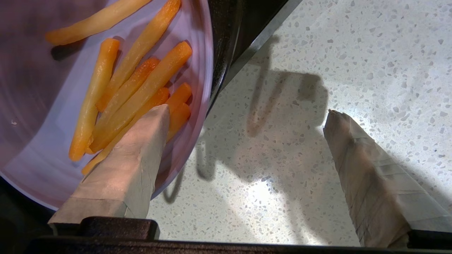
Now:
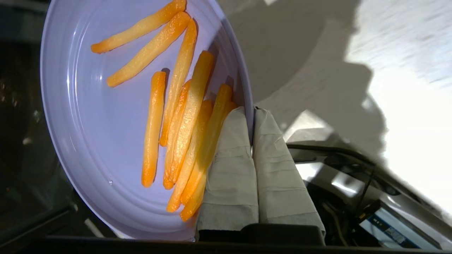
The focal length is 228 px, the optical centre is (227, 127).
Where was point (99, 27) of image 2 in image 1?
out of view
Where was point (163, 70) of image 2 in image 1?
moved
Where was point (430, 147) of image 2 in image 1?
out of view
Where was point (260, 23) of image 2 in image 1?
out of view
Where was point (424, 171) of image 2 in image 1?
out of view
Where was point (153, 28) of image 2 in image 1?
out of view
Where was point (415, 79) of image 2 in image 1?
out of view
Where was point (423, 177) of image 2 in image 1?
out of view
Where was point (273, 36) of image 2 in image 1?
out of view
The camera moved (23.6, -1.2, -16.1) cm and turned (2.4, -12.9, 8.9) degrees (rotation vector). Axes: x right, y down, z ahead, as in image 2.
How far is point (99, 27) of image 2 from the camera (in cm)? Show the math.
In image 1: out of view, so can't triangulate
Depth ~ 17.1 cm
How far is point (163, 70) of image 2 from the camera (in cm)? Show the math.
In image 1: it moved, so can't triangulate
Depth ~ 15.9 cm
